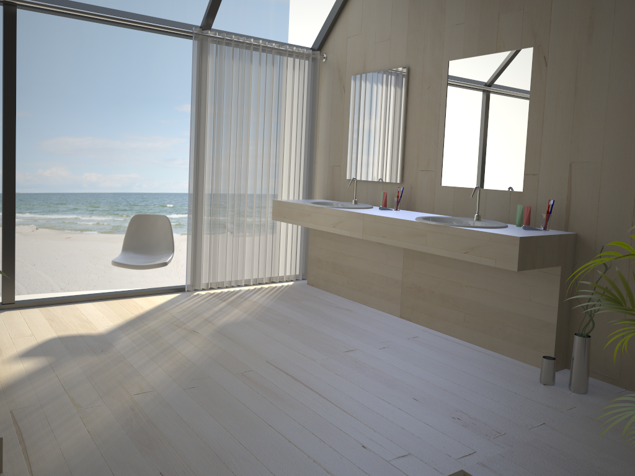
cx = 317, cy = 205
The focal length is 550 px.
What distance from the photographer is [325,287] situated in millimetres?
4751

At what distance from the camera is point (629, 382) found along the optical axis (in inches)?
111

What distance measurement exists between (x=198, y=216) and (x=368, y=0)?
2234 mm

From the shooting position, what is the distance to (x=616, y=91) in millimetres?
2876

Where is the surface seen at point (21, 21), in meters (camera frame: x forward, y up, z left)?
(12.56, 4.21, 6.78)

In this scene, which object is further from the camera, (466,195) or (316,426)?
(466,195)

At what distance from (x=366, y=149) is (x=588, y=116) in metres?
1.82

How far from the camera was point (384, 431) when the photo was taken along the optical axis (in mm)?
2270

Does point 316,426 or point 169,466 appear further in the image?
point 316,426

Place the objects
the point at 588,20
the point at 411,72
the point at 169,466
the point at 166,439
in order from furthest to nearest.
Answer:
1. the point at 411,72
2. the point at 588,20
3. the point at 166,439
4. the point at 169,466

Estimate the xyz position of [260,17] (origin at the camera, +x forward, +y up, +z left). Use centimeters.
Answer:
(1467, 501, 152)

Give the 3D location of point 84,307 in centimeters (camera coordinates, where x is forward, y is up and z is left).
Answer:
(390, -73, 166)

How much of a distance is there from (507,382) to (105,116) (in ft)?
41.9

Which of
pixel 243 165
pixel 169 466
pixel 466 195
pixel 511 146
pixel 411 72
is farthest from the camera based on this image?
pixel 243 165

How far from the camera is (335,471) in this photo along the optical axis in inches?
76.9

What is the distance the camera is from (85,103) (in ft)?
43.8

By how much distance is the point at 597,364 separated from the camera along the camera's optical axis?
296 centimetres

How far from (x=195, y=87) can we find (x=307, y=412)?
110 inches

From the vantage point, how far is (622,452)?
7.17ft

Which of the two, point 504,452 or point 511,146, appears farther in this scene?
point 511,146

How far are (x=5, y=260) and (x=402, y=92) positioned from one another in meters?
3.05

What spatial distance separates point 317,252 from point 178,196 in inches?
404

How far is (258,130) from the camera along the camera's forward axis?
182 inches
